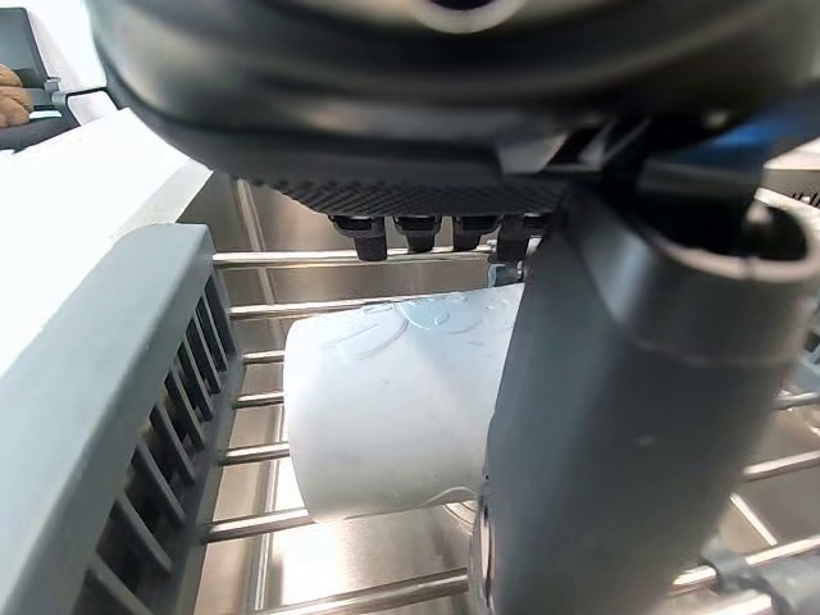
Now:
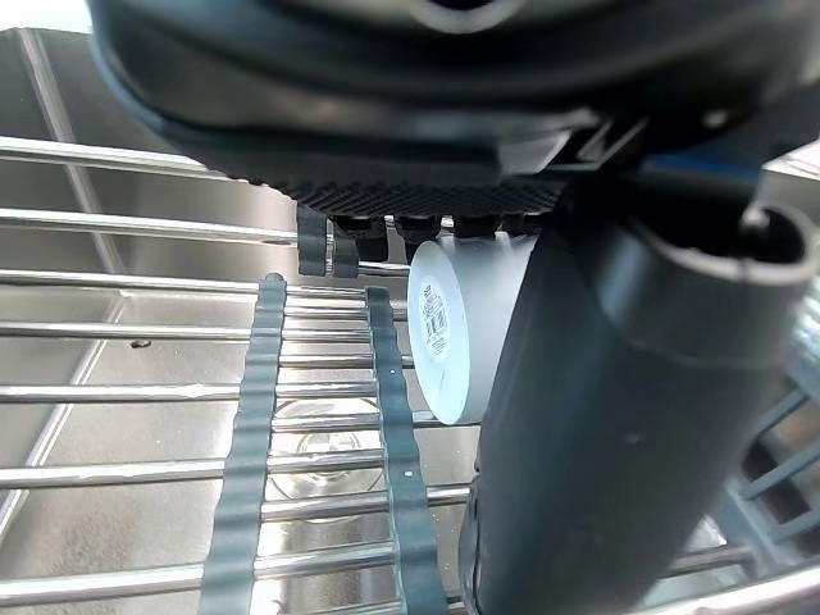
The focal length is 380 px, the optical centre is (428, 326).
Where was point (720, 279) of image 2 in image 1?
on the gripper
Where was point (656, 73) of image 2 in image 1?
on the gripper
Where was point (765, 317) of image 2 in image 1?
on the gripper
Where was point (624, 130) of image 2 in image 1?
on the gripper
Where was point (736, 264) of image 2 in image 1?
on the gripper
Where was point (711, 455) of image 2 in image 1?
on the gripper
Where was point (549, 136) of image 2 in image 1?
on the gripper
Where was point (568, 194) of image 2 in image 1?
on the gripper
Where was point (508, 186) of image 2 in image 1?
on the gripper
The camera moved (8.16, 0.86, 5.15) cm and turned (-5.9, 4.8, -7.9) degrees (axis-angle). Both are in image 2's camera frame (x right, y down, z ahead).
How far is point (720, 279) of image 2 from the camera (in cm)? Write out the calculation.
In image 1: it moves with the camera, so can't triangulate
Depth by eye ≈ 4.1 cm
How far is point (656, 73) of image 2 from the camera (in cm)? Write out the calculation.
In image 1: it moves with the camera, so can't triangulate
Depth by eye ≈ 4.1 cm
